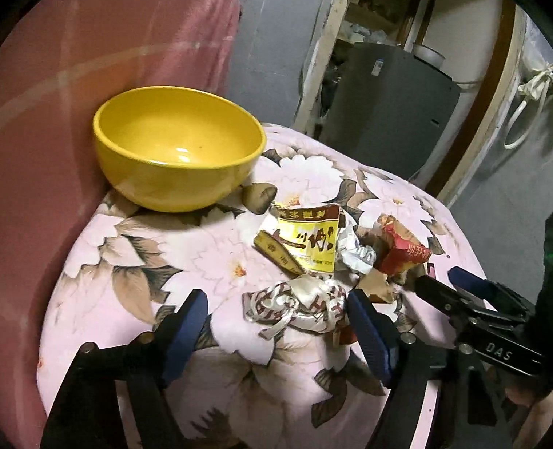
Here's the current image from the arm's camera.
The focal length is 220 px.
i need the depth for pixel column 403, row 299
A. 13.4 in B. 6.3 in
B
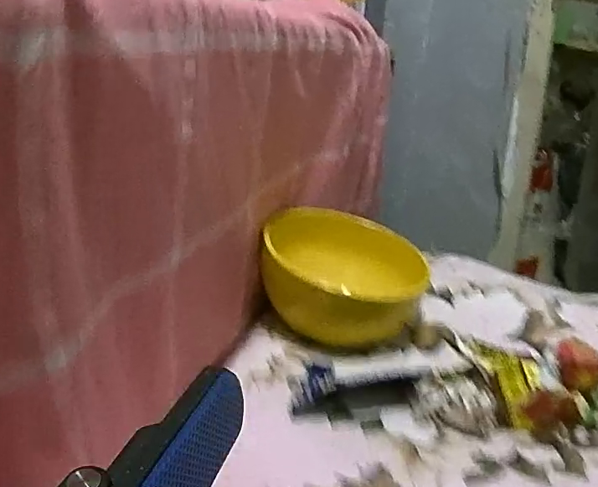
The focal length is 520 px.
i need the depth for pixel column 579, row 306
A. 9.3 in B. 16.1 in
B
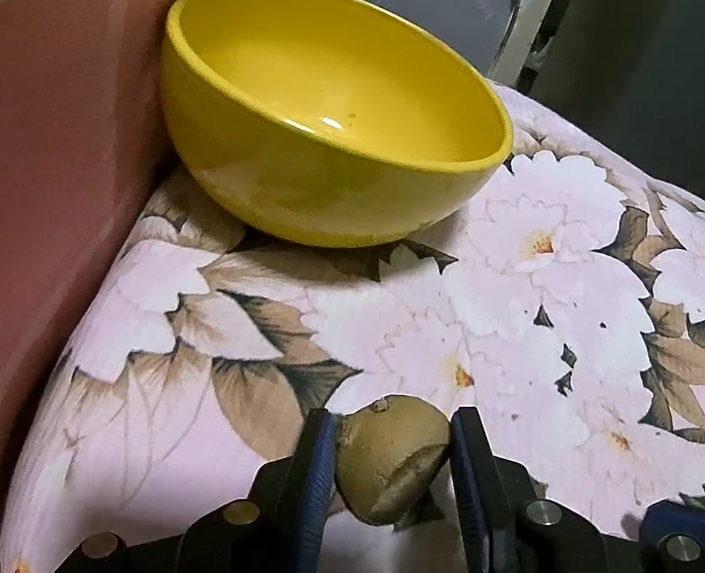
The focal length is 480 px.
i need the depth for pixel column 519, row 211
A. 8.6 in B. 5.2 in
A
